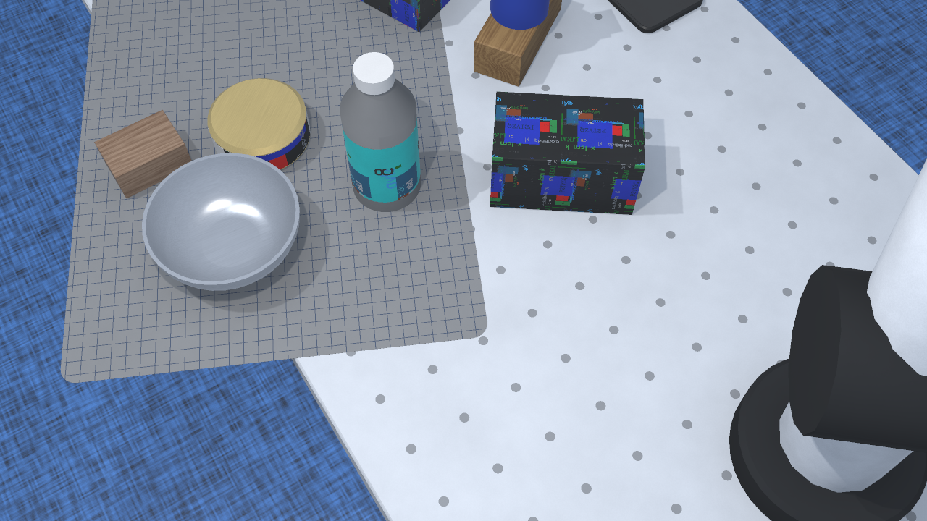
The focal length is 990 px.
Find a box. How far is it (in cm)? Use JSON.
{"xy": [567, 153], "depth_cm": 78.2}
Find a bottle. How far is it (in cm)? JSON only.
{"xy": [381, 135], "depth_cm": 74.9}
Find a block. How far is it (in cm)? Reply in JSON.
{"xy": [143, 153], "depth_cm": 83.1}
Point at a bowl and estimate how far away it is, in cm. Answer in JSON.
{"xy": [221, 221], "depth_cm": 82.9}
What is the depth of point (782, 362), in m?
0.734
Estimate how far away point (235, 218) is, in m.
0.831
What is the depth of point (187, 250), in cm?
81.3
